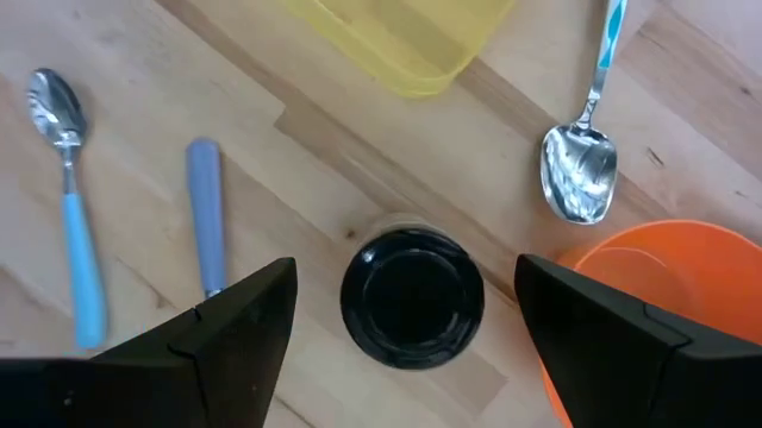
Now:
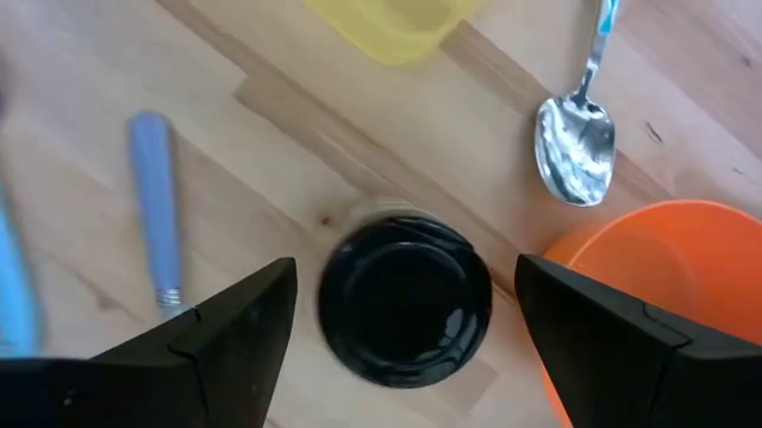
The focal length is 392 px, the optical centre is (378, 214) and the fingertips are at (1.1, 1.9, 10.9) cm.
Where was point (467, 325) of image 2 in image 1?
[462, 320]
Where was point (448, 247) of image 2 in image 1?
[447, 254]
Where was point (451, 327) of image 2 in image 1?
[450, 323]
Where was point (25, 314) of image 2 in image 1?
[96, 312]
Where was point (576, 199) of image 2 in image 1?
[575, 216]
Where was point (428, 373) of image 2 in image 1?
[429, 358]
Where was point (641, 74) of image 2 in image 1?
[642, 103]
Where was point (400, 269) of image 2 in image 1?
[408, 272]
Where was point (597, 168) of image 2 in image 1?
[596, 189]
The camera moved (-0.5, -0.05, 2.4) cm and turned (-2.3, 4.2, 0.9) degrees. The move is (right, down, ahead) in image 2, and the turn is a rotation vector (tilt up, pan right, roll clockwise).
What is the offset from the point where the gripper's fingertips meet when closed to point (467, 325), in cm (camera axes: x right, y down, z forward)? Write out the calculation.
In image 1: (462, 320)
Lens distortion: small
With the camera's turn undone = (462, 320) rotated by (2.3, -4.2, -0.9) degrees = (433, 301)
Parallax in x = 433 - 467 = -34 px
Pixels from centre = 433 - 378 = 55 px
Depth = (focal length * move right - pixels from centre * move ahead) / parallax = (392 * (-0.5) - 55 * 2.4) / (-34) = (-196 - 132) / (-34) = -328 / (-34) = 9.6 cm
Right of the camera = (x - centre x) * depth / focal length = (467 - 378) * 9.6 / 392 = 2.2 cm
Down from the camera = (y - centre y) * depth / focal length = (325 - 214) * 9.6 / 392 = 2.7 cm
Offset = (right, down, depth) - fingertips = (2.2, 2.7, 9.6) - (1.1, 1.9, 10.9) = (1.1, 0.8, -1.3) cm
Between the fingers? yes
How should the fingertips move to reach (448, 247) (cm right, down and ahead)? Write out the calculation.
In image 1: (447, 254)
Lens distortion: small
With the camera's turn undone = (447, 254) rotated by (2.3, -4.2, -0.9) degrees = (418, 237)
Parallax in x = 418 - 448 = -30 px
Pixels from centre = 418 - 378 = 40 px
Depth = (focal length * move right - pixels from centre * move ahead) / parallax = (392 * (-0.5) - 40 * 2.4) / (-30) = (-196 - 96) / (-30) = -292 / (-30) = 9.7 cm
Right of the camera = (x - centre x) * depth / focal length = (448 - 378) * 9.7 / 392 = 1.7 cm
Down from the camera = (y - centre y) * depth / focal length = (247 - 214) * 9.7 / 392 = 0.8 cm
Offset = (right, down, depth) - fingertips = (1.7, 0.8, 9.7) - (1.1, 1.9, 10.9) = (0.6, -1.1, -1.2) cm
Between the fingers? maybe
